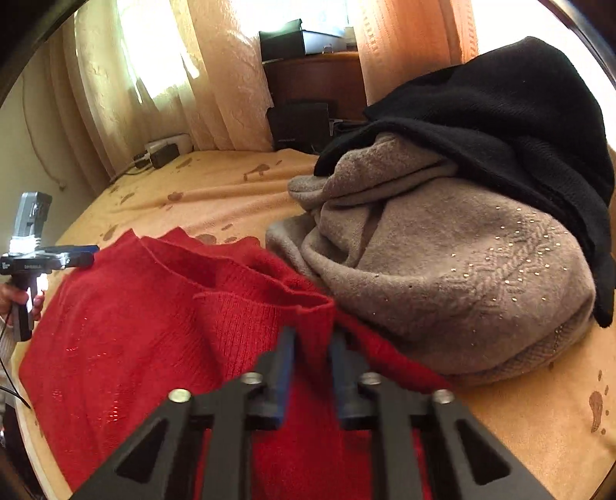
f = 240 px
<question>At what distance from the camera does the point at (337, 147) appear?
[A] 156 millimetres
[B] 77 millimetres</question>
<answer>A</answer>
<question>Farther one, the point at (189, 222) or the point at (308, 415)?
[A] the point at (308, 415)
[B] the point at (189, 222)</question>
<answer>B</answer>
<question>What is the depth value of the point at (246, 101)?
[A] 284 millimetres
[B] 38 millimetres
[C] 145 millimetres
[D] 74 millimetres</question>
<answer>A</answer>
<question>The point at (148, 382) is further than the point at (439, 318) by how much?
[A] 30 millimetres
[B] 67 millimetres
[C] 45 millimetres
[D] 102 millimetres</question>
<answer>A</answer>
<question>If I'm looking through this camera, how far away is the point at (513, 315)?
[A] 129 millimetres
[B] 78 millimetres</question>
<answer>B</answer>
